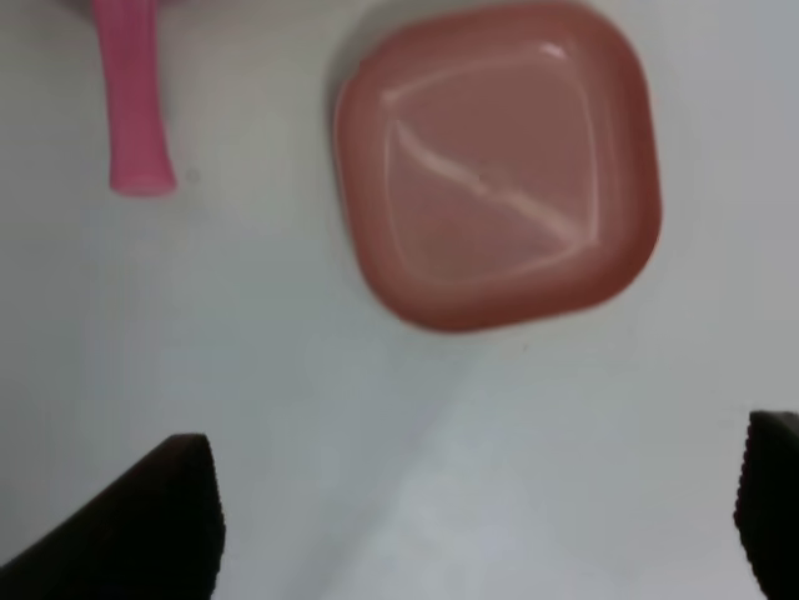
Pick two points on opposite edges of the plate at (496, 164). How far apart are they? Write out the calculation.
Real size ≈ 14.7 cm
Opposite edges: (342, 195), (653, 136)
Apparent size = sqrt((653 - 342)^2 + (195 - 136)^2) = 317 px
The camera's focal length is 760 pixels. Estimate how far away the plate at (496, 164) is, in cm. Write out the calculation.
Distance from the camera = focal length * real size / apparent size = 760 * 14.7 / 317 = 35.2 cm
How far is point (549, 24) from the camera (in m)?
0.343
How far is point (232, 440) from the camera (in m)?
0.349
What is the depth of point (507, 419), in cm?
37.0
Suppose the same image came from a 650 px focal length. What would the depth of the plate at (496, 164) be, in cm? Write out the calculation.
Distance from the camera = focal length * real size / apparent size = 650 * 14.7 / 317 = 30.1 cm
